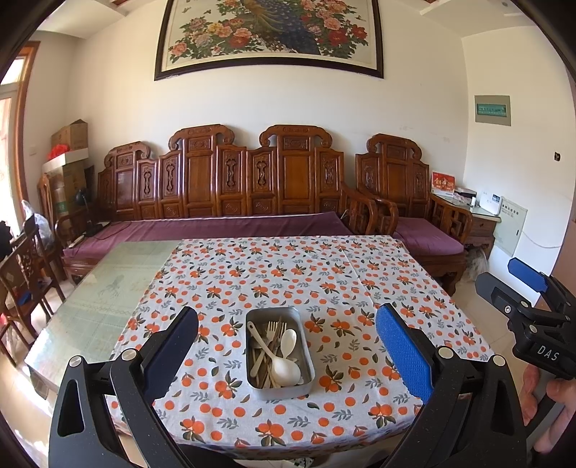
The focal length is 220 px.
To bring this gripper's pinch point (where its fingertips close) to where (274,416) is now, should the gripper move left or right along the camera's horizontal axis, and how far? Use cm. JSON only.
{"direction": "left", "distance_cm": 2.4}

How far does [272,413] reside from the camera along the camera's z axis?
1.035 feet

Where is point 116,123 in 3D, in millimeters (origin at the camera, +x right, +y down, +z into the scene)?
(-1495, -1057, 1267)

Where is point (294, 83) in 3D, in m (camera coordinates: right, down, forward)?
(0.048, -1.186, 1.314)

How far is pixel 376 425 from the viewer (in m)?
0.279

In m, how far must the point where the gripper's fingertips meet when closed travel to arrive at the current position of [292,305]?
0.477

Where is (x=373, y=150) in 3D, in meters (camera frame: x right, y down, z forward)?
(0.669, -0.734, 1.520)

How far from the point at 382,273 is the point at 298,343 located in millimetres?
423

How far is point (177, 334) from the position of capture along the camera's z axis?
0.088 meters

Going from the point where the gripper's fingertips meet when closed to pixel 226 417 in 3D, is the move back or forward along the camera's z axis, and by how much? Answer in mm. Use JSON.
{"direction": "forward", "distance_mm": 170}

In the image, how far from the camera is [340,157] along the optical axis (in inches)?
59.78

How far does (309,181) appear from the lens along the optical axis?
5.080ft

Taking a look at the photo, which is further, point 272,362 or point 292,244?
point 292,244

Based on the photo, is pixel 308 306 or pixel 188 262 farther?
pixel 188 262

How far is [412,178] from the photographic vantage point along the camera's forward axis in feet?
5.152

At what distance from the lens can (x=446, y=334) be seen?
45.2cm

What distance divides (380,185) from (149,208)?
1831mm

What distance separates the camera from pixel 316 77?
51.02 inches

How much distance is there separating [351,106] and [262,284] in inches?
59.19

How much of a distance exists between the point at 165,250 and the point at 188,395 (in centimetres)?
67.0

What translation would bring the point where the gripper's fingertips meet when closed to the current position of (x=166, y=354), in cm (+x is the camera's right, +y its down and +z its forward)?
(-5.1, 1.1, -5.6)

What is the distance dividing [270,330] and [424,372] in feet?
1.524

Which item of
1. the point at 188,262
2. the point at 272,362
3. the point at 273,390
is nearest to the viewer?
the point at 273,390

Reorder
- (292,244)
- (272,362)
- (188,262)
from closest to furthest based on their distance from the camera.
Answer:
(272,362)
(188,262)
(292,244)

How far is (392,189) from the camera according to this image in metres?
1.587

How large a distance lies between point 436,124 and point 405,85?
18.10 inches

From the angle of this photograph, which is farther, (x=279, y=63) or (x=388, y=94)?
(x=388, y=94)
